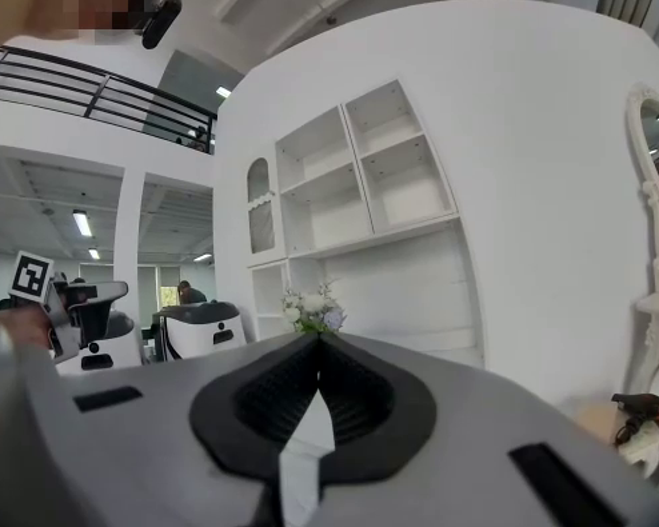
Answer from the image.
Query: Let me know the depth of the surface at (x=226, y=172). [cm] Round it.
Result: ~178 centimetres
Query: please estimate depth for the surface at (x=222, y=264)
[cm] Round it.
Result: ~178 centimetres
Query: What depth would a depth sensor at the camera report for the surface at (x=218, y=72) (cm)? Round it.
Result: ~245 centimetres
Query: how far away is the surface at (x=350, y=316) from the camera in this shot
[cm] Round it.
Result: ~104 centimetres
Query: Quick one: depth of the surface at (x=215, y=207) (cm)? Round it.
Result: ~191 centimetres
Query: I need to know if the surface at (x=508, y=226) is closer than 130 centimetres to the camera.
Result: yes
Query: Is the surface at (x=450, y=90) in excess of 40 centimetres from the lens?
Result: yes
